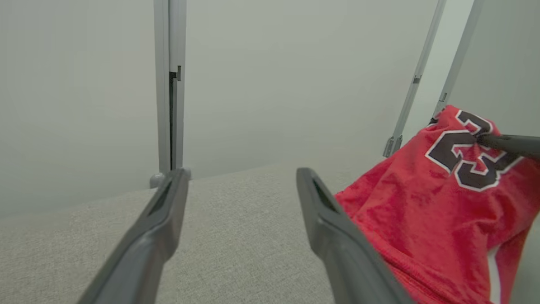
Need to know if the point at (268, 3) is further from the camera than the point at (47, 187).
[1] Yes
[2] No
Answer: 1
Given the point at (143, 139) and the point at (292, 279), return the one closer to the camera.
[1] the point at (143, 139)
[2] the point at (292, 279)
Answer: 2
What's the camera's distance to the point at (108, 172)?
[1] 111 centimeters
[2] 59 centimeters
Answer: 2
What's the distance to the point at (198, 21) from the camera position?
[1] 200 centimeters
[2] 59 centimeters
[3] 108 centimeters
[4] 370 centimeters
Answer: 2
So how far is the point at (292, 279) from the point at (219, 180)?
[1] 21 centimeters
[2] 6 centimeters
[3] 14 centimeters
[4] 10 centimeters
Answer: 1
